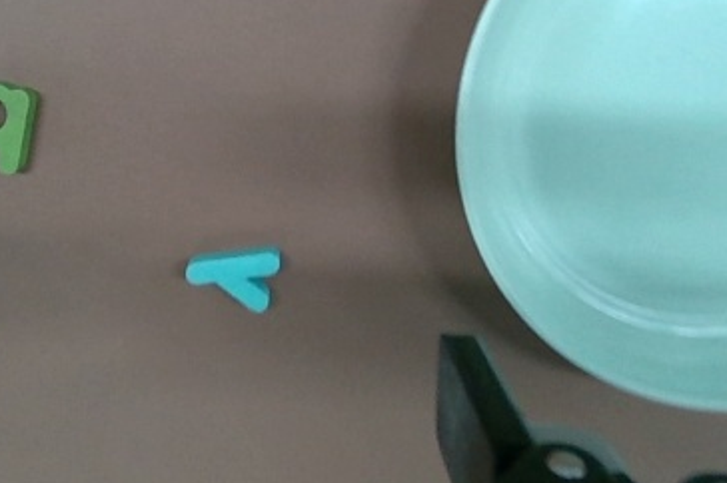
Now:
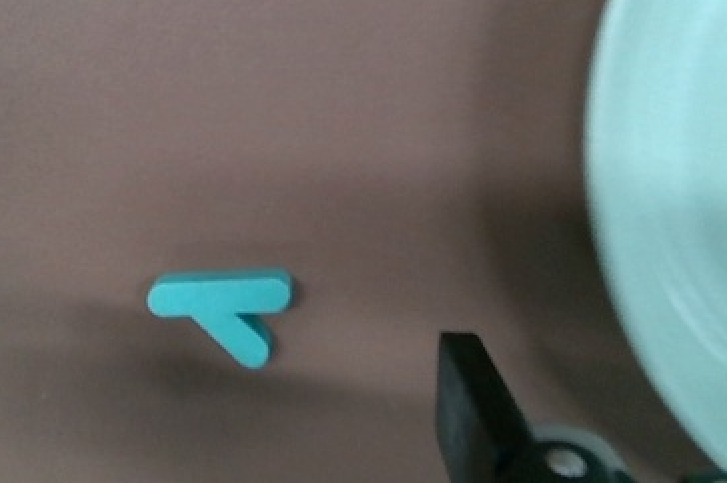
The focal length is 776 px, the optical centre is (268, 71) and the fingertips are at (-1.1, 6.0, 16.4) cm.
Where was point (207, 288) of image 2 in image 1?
[225, 263]
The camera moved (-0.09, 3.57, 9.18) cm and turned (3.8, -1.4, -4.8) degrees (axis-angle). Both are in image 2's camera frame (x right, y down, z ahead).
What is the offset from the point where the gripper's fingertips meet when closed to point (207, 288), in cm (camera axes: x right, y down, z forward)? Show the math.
Same point in image 1: (225, 263)
Lens distortion: small
Corrected for the turn = (225, 263) rotated by (-3.8, 1.4, 4.8) degrees = (225, 315)
Shift in y = 315 − 288 = 27 px
Pixels from centre = 315 − 71 = 244 px
Depth = (focal length × move down − pixels from centre × move ahead) / shift = (776 × 3.57 − 244 × 9.18) / 27 = (2770.32 − 2239.92) / 27 = 530.4 / 27 = 19.6 cm
Right of the camera = (x − centre x) × depth / focal length = (207 − 268) × 19.6 / 776 = -1.5 cm
Down from the camera = (y − centre y) × depth / focal length = (288 − 71) × 19.6 / 776 = 5.5 cm
From the fingertips = (right, down, depth) − fingertips = (-1.5, 5.5, 19.6) − (-1.1, 6.0, 16.4) = (-0.4, -0.5, 3.2) cm
Between the fingers? no
